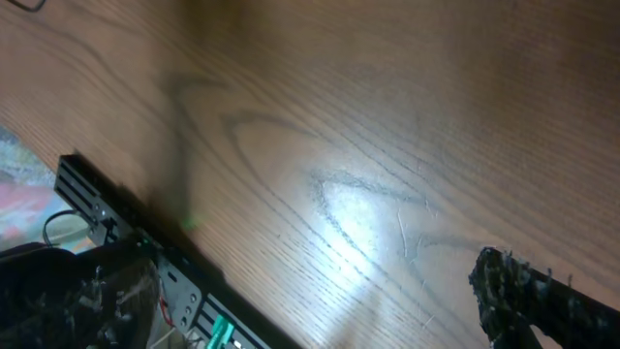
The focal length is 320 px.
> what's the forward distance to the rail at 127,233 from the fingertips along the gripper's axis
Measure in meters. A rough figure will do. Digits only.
0.24
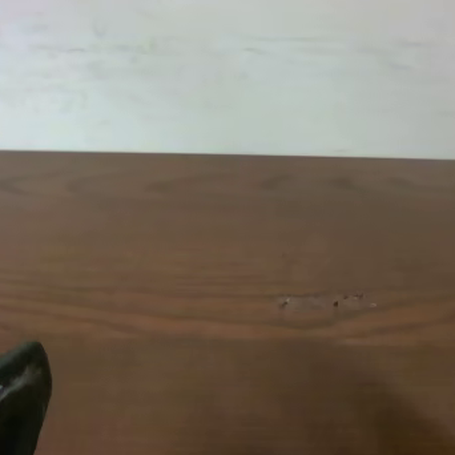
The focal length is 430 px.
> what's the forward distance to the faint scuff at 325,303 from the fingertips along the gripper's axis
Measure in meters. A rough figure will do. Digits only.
0.23
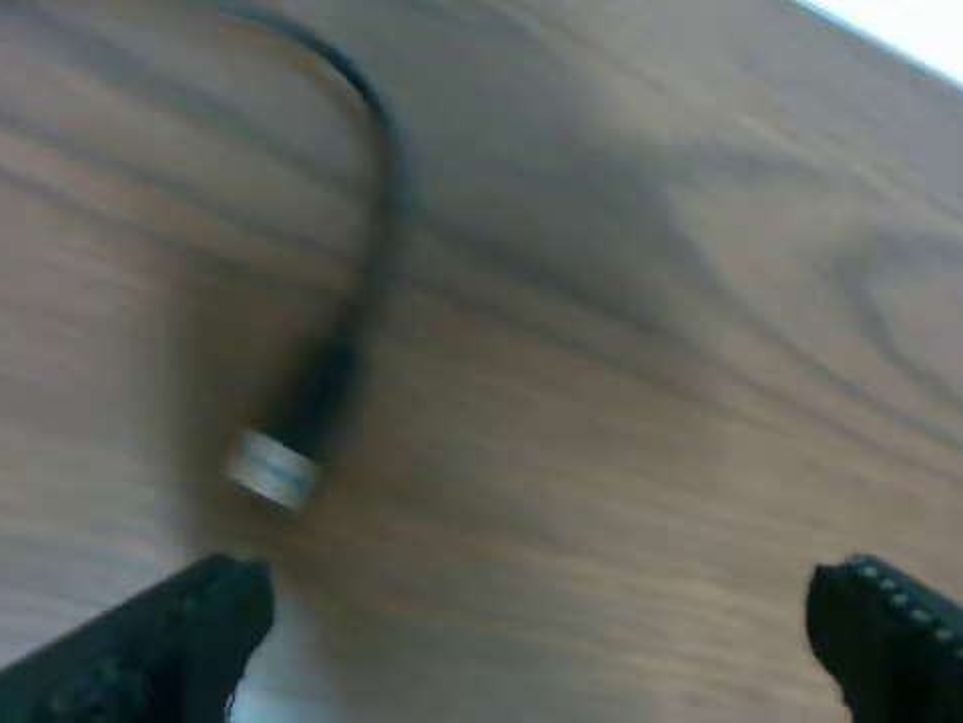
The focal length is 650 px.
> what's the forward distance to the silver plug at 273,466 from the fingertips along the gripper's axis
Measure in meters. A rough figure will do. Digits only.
0.06
